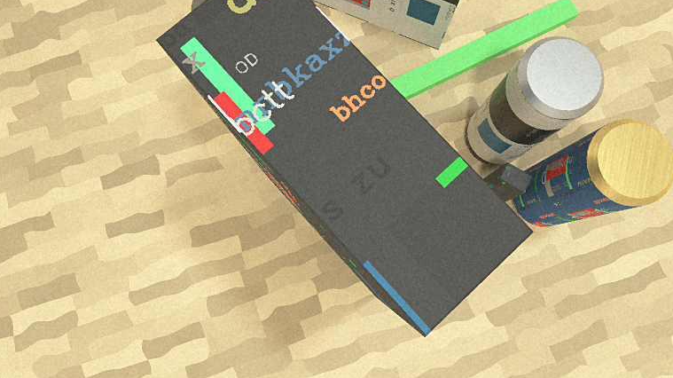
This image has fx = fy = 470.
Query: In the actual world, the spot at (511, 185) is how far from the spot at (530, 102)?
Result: 7.8 cm
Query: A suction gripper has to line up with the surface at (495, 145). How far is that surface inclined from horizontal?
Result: 90°
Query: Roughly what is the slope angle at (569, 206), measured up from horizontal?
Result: 90°
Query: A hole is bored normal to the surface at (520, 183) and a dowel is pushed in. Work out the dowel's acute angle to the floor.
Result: 89°
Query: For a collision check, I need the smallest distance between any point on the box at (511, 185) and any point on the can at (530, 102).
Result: 1.2 cm
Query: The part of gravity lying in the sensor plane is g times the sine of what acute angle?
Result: 10°
